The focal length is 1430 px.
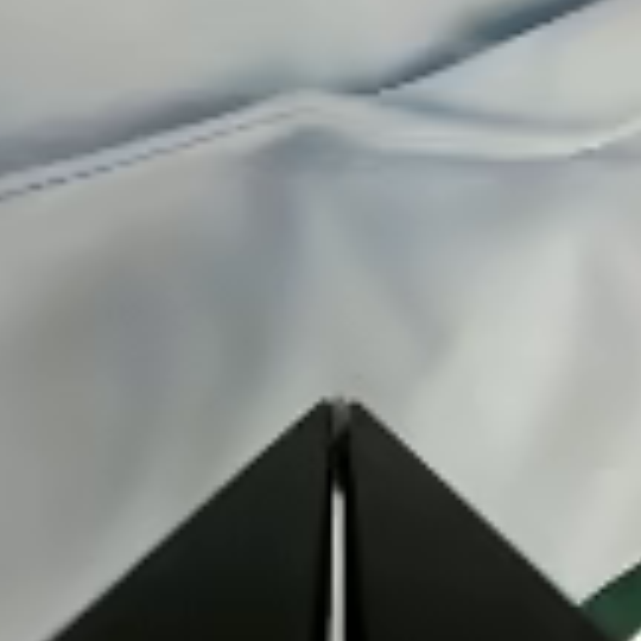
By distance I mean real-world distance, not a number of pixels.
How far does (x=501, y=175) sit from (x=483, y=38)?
2.8 cm

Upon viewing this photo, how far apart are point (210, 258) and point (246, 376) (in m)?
0.02

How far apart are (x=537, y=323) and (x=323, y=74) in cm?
7.3

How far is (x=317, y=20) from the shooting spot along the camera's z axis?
26.0 cm

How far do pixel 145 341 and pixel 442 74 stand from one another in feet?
0.26

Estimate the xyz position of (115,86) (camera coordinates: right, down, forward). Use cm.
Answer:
(-3.5, -4.0, 23.9)

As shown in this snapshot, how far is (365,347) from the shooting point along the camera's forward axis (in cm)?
27.3

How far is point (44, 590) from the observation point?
0.24 metres

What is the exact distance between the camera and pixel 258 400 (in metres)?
0.26

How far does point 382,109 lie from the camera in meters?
0.27

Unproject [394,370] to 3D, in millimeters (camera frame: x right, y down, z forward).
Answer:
(14, 10, 277)

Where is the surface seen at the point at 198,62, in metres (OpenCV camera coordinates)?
(-0.021, -0.045, 0.248)

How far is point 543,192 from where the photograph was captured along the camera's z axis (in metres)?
0.30

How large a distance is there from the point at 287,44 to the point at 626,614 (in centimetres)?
15.2

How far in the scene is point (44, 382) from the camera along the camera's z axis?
0.777 ft

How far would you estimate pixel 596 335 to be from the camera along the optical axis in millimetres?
307

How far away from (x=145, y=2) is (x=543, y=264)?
0.340 feet

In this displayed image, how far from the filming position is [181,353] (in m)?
0.25
